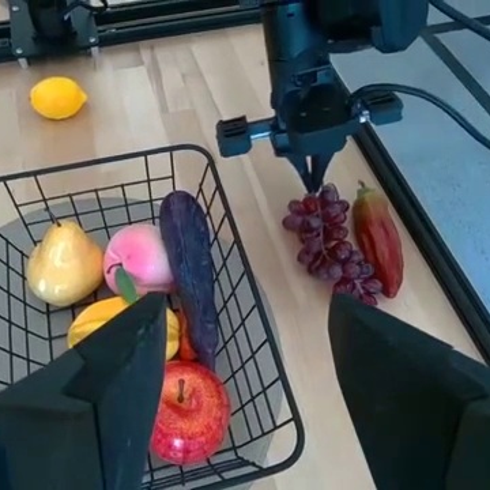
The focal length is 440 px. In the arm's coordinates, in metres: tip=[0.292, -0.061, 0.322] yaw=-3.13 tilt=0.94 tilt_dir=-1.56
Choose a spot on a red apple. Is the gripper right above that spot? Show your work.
Red apple: pixel (191, 426)
Going straight down, the gripper lands at: (209, 472)
Gap right in the image ≈ -0.015 m
Gap up in the image ≈ 0.025 m
Image right, in the arm's axes = (cos(yaw), sin(yaw)) = (cos(-3.13), sin(-3.13)) = (-1.000, -0.012)
Image up, in the arm's axes = (-sin(yaw), cos(yaw)) = (0.012, -1.000)
Move = gap right × image right + gap up × image up = -0.015 × (-1.000, -0.012) + 0.025 × (0.012, -1.000) = (0.015, -0.025) m
Target = tip + move = (0.292, -0.061) + (0.015, -0.025) = (0.307, -0.086) m
Distance to move = √(0.015² + (-0.025)²) = 0.029 m
Lined up (within 0.02 m)? 0.029 ≥ 0.02, so no
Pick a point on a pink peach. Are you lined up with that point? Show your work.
Pink peach: pixel (136, 249)
Going straight down, the gripper lands at: (209, 472)
Gap right in the image ≈ -0.069 m
Gap up in the image ≈ 0.183 m
Image right, in the arm's axes = (cos(yaw), sin(yaw)) = (cos(-3.13), sin(-3.13)) = (-1.000, -0.012)
Image up, in the arm's axes = (-sin(yaw), cos(yaw)) = (0.012, -1.000)
Move = gap right × image right + gap up × image up = -0.069 × (-1.000, -0.012) + 0.183 × (0.012, -1.000) = (0.071, -0.182) m
Target = tip + move = (0.292, -0.061) + (0.071, -0.182) = (0.363, -0.243) m
Distance to move = √(0.071² + (-0.182)²) = 0.195 m
Lined up (within 0.02 m)? 0.195 ≥ 0.02, so no
